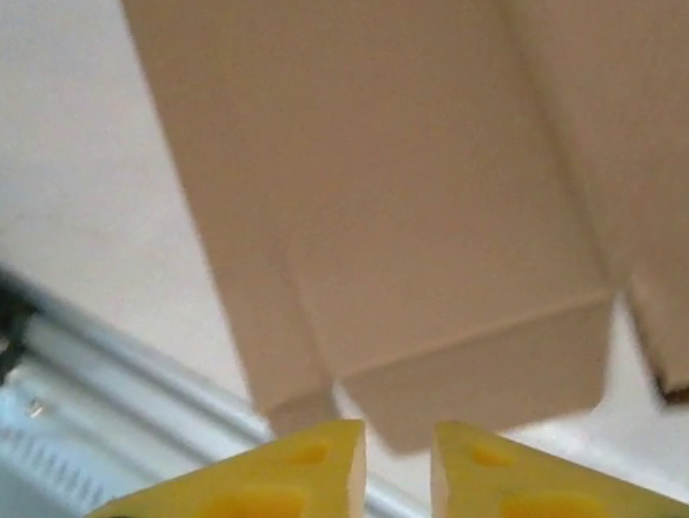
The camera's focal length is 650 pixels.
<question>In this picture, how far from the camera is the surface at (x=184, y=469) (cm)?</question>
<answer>around 41.2 cm</answer>
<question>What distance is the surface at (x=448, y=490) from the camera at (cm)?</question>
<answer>around 7.5 cm</answer>
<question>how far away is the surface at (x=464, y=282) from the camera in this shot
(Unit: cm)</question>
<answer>around 32.5 cm</answer>
